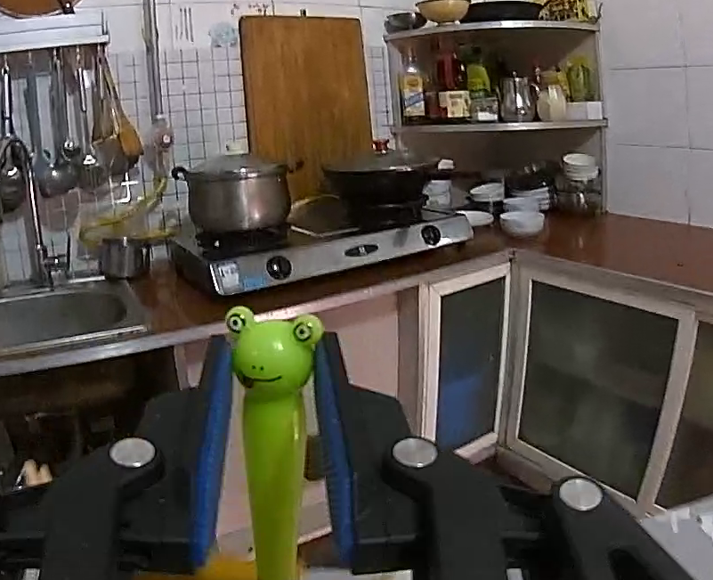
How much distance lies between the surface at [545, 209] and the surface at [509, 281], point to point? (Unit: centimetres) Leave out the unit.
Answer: 47.8
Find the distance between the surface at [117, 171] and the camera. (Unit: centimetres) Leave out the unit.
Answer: 132.7
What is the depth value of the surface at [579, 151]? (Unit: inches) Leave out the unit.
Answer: 70.2
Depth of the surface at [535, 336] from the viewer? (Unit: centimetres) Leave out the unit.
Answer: 148.0
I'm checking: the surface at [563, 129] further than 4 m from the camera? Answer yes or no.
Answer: No.
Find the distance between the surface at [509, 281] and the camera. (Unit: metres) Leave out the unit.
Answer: 1.469
